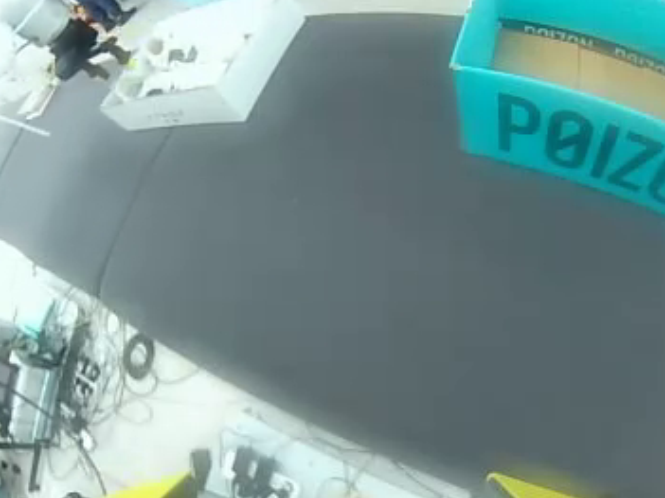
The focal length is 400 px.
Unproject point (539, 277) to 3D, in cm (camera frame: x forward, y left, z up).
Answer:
(41.5, -23.5, -2.4)

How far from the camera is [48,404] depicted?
155.4 centimetres

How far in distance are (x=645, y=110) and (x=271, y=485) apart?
4.176ft

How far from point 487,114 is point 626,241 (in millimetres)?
224

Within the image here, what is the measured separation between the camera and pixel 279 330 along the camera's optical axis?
1.659 ft

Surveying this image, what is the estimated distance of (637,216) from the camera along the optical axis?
39.5 cm

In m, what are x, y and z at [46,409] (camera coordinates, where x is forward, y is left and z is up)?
(1.543, 1.488, -0.724)

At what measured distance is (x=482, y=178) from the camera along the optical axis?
1.589ft

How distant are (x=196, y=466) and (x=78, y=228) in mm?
970

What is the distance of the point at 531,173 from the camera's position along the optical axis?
1.525 ft

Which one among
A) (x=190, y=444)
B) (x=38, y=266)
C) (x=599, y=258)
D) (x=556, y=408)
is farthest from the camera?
(x=190, y=444)

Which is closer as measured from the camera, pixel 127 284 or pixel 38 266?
pixel 127 284

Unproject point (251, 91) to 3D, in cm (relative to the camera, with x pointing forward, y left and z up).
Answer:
(67.1, 14.4, 28.7)

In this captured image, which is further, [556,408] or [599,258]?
[599,258]

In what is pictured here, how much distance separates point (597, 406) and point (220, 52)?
86.0 centimetres

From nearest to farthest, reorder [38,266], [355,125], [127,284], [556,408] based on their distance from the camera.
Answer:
[556,408] < [355,125] < [127,284] < [38,266]

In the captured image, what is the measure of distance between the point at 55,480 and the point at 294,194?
2.199 m

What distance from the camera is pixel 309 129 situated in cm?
61.4

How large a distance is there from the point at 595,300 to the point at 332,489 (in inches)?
36.54

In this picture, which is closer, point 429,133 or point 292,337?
point 292,337

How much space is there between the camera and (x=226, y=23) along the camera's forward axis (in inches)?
28.42

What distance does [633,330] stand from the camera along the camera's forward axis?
353mm

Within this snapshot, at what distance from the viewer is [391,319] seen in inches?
18.07
